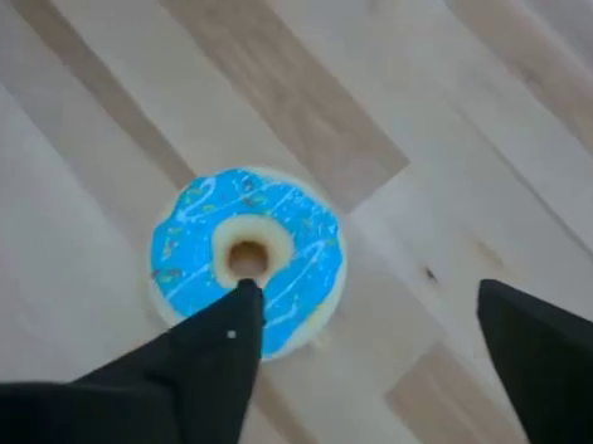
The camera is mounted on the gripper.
Q1. What's the depth to pixel (589, 312)?
A1. about 0.191 m

Q2. What's the as-the-crow-flies distance from pixel (589, 312) to pixel (496, 210)?
A2. about 0.069 m

Q3. Pixel (496, 210) is how far from the camera?
A3. about 0.203 m

Q4. Find the distance between pixel (423, 135) and the camera.
A4. about 0.213 m

Q5. If I'm looking through this camera, how far away is pixel (224, 92)?
A5. about 0.214 m

Q6. What's the distance to pixel (397, 63) from the camera position?
A6. about 0.224 m

Q7. How far off is pixel (586, 230) from whoever took this picture?
A7. about 0.203 m

